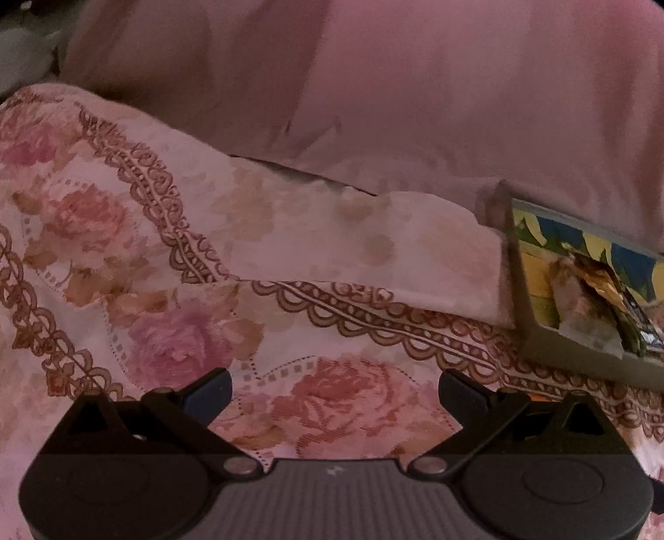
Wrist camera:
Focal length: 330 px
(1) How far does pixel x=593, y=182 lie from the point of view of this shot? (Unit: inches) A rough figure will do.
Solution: 15 in, roughly.
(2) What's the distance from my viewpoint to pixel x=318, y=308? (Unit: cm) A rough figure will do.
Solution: Depth: 24 cm.
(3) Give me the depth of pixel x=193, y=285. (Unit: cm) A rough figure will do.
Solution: It's 25 cm away.
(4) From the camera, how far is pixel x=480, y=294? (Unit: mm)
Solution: Close to 242 mm.
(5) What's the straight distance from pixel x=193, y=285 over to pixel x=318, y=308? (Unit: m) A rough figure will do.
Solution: 0.10 m
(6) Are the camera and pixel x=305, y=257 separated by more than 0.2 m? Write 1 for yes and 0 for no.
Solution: 1
